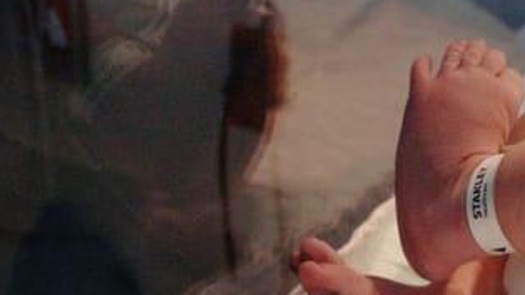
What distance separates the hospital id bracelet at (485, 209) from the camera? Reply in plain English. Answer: Measured from the camera, the hospital id bracelet at (485, 209) is 41.6 centimetres away.
